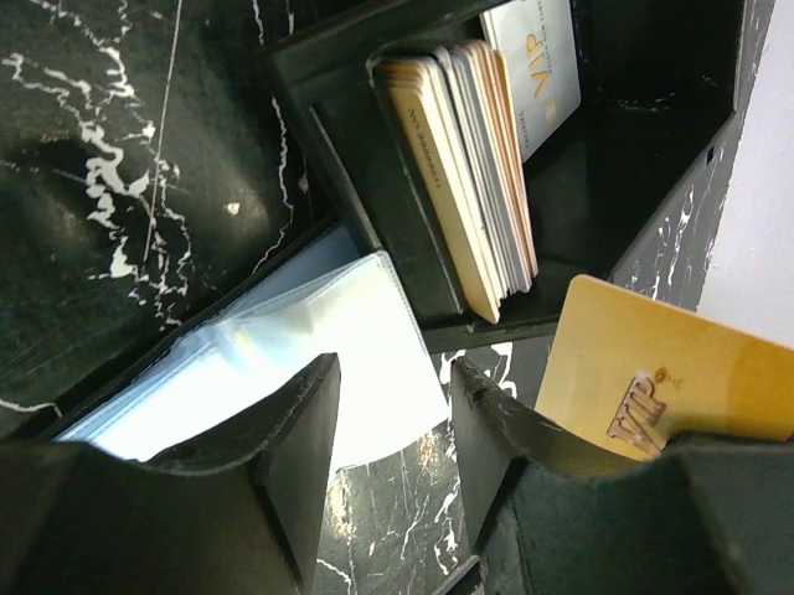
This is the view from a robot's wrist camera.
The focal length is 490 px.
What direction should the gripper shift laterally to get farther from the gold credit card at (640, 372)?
left

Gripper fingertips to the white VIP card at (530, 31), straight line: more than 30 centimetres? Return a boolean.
false

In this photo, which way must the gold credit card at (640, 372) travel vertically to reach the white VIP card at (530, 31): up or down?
up

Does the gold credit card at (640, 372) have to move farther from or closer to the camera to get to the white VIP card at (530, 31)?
farther

